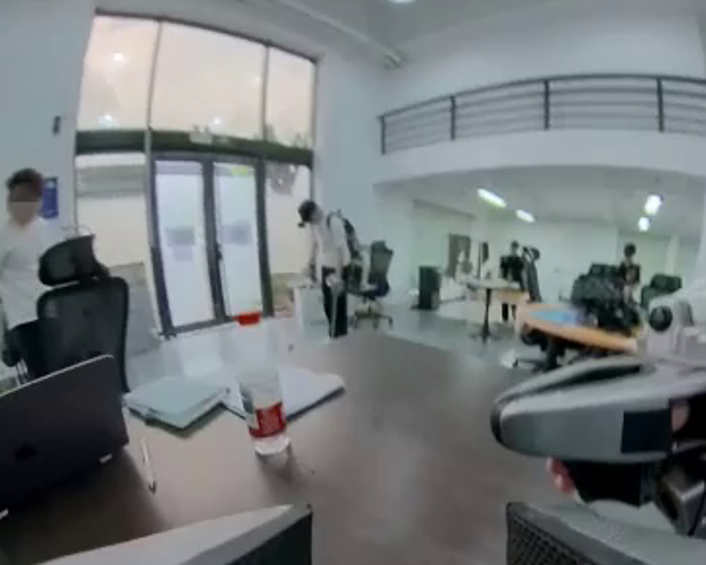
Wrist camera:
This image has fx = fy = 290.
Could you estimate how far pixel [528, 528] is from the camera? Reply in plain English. Looking through the camera, pixel [528, 528] is about 6.6 centimeters away.
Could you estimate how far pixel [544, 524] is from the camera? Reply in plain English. Looking through the camera, pixel [544, 524] is about 6.2 centimeters away.
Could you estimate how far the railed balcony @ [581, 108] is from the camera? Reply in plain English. Looking through the camera, the railed balcony @ [581, 108] is about 315.4 centimeters away.
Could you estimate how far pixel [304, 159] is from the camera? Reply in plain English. Looking through the camera, pixel [304, 159] is about 497.0 centimeters away.
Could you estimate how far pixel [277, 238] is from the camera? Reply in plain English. Looking through the camera, pixel [277, 238] is about 477.3 centimeters away.
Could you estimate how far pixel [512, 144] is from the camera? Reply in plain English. Looking through the camera, pixel [512, 144] is about 389.4 centimeters away.
